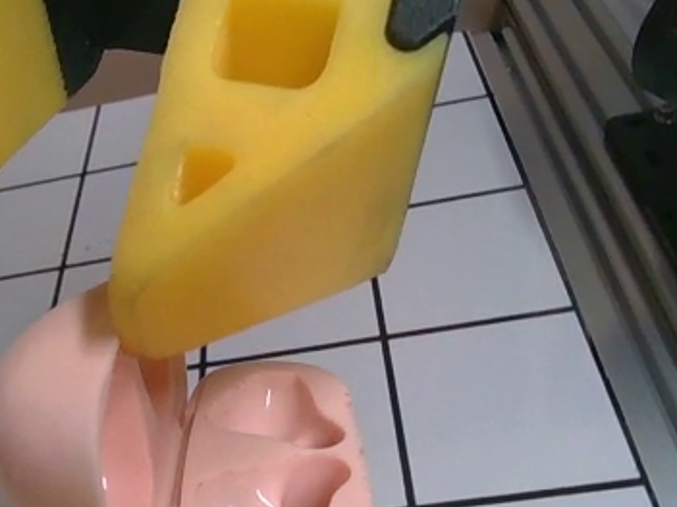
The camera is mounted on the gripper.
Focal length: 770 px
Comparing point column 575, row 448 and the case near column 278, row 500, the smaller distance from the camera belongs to the case near column 278, row 500.
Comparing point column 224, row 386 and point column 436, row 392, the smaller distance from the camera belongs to point column 224, row 386.
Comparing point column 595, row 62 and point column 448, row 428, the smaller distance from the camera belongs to point column 448, row 428.
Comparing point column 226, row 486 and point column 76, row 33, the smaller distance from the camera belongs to point column 226, row 486.
